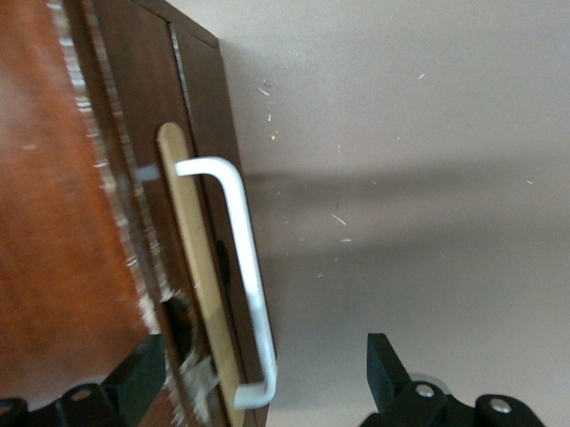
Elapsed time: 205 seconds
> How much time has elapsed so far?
205 seconds
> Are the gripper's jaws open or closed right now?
The gripper is open, with a wide gap between its two black fingers.
> The spot at (220, 235) vs the spot at (329, 281): is the first one nearer the camera?
Yes
> Give me the range from the camera to the white bar handle near (243, 248).
19.2 centimeters
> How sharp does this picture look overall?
It looks rather soft and slightly blurry, especially on the left side.
> Does the spot at (159, 269) lie beyond 39 centimeters of the camera?
No
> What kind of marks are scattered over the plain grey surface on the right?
Small pale flecks and specks
